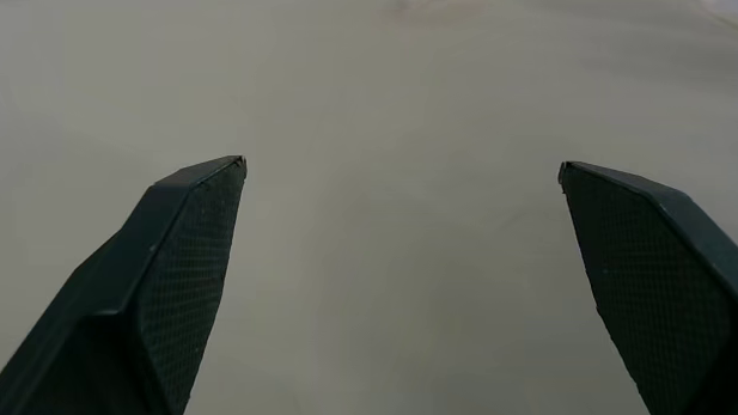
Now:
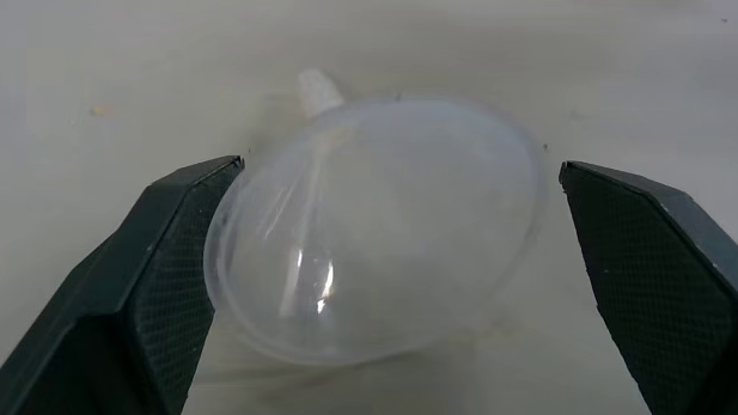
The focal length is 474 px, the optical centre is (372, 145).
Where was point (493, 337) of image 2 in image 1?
hidden
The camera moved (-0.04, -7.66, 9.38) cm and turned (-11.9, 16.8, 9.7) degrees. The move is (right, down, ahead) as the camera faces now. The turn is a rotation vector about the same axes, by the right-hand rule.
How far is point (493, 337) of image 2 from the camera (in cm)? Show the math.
Same point in image 1: hidden, so can't triangulate
Depth ≈ 10.0 cm
